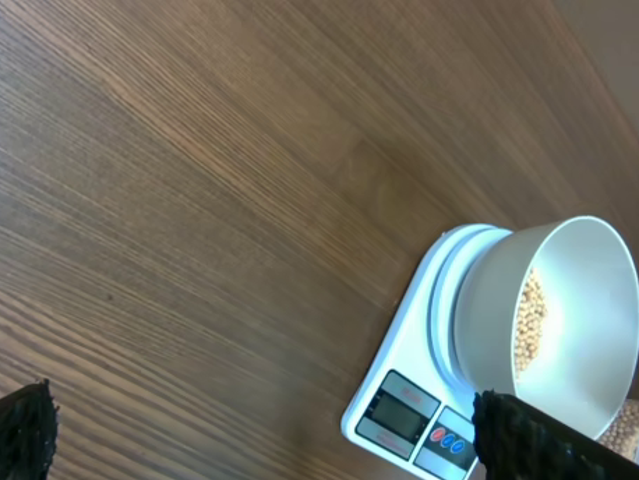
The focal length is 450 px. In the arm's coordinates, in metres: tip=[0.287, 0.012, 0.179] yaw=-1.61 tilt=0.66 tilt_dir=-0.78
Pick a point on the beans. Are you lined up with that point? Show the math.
Beans: pixel (529, 328)
Where the gripper would land, going straight down: (119, 311)
Error right in the image ≈ 0.330 m
Error up in the image ≈ -0.025 m
Image right, in the arm's axes = (cos(yaw), sin(yaw)) = (cos(-1.61), sin(-1.61)) = (-0.039, -0.999)
Image up, in the arm's axes = (-sin(yaw), cos(yaw)) = (0.999, -0.039)
Move = error right × image right + error up × image up = 0.330 × (-0.039, -0.999) + (-0.025) × (0.999, -0.039) = (-0.038, -0.329) m
Goal = tip + move = (0.287, 0.012) + (-0.038, -0.329) = (0.249, -0.317) m
Distance to move = √((-0.038)² + (-0.329)²) = 0.331 m
Lined up (within 0.02 m)? 0.331 ≥ 0.02, so no
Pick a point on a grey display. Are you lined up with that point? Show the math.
Grey display: pixel (399, 410)
Where the gripper would land, going straight down: (119, 311)
Error right in the image ≈ 0.206 m
Error up in the image ≈ -0.085 m
Image right, in the arm's axes = (cos(yaw), sin(yaw)) = (cos(-1.61), sin(-1.61)) = (-0.039, -0.999)
Image up, in the arm's axes = (-sin(yaw), cos(yaw)) = (0.999, -0.039)
Move = error right × image right + error up × image up = 0.206 × (-0.039, -0.999) + (-0.085) × (0.999, -0.039) = (-0.093, -0.202) m
Goal = tip + move = (0.287, 0.012) + (-0.093, -0.202) = (0.194, -0.190) m
Distance to move = √((-0.093)² + (-0.202)²) = 0.222 m
Lined up (within 0.02 m)? 0.222 ≥ 0.02, so no
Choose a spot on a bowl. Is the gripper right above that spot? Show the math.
Bowl: pixel (484, 321)
Where the gripper would land, going straight down: (119, 311)
Error right in the image ≈ 0.229 m
Error up in the image ≈ -0.009 m
Image right, in the arm's axes = (cos(yaw), sin(yaw)) = (cos(-1.61), sin(-1.61)) = (-0.039, -0.999)
Image up, in the arm's axes = (-sin(yaw), cos(yaw)) = (0.999, -0.039)
Move = error right × image right + error up × image up = 0.229 × (-0.039, -0.999) + (-0.009) × (0.999, -0.039) = (-0.018, -0.228) m
Goal = tip + move = (0.287, 0.012) + (-0.018, -0.228) = (0.269, -0.216) m
Distance to move = √((-0.018)² + (-0.228)²) = 0.229 m
Lined up (within 0.02 m)? 0.229 ≥ 0.02, so no
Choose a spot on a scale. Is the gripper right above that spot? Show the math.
Scale: pixel (427, 324)
Where the gripper would land, going straight down: (119, 311)
Error right in the image ≈ 0.228 m
Error up in the image ≈ -0.018 m
Image right, in the arm's axes = (cos(yaw), sin(yaw)) = (cos(-1.61), sin(-1.61)) = (-0.039, -0.999)
Image up, in the arm's axes = (-sin(yaw), cos(yaw)) = (0.999, -0.039)
Move = error right × image right + error up × image up = 0.228 × (-0.039, -0.999) + (-0.018) × (0.999, -0.039) = (-0.027, -0.227) m
Goal = tip + move = (0.287, 0.012) + (-0.027, -0.227) = (0.260, -0.215) m
Distance to move = √((-0.027)² + (-0.227)²) = 0.229 m
Lined up (within 0.02 m)? 0.229 ≥ 0.02, so no
